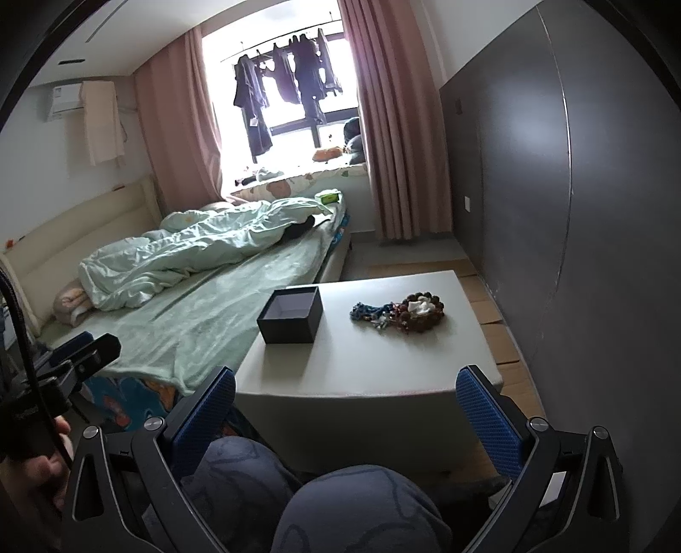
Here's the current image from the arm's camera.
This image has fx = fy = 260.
[request] I'm curious how wide the small black box is. A rough figure will do.
[reply] 122 millimeters
[request] Which one is closer to the lens, the green sheet located at (199, 325) or the small black box, in this image?
[reply] the small black box
